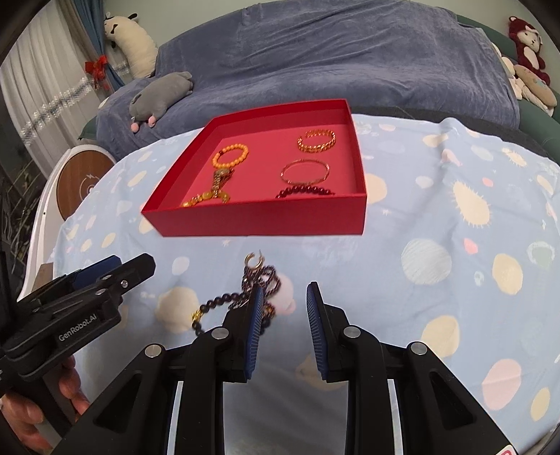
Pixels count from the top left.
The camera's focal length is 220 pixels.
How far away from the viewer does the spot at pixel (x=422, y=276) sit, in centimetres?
Approximately 15.3 centimetres

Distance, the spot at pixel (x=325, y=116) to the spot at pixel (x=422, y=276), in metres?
Approximately 0.293 metres

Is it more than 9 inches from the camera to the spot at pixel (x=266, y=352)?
No

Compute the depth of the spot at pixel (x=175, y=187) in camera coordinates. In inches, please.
Approximately 11.2 inches

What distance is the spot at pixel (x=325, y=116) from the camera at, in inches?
Approximately 13.2 inches

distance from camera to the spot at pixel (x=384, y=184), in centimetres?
Approximately 23.5 centimetres

